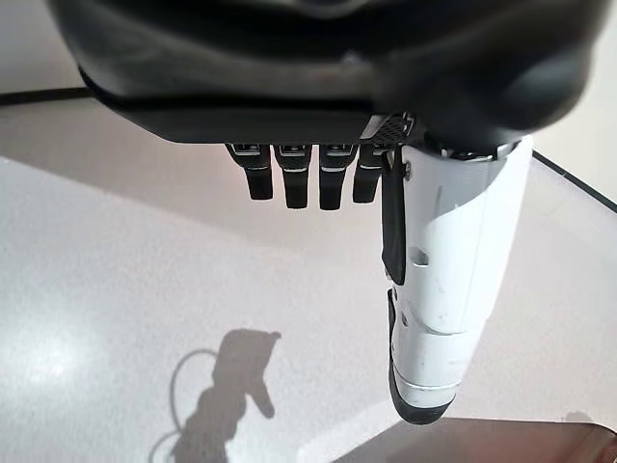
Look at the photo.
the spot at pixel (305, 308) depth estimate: 671 mm
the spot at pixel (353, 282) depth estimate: 735 mm
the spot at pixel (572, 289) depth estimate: 875 mm
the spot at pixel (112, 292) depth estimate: 596 mm
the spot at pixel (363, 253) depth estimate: 796 mm
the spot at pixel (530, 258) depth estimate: 913 mm
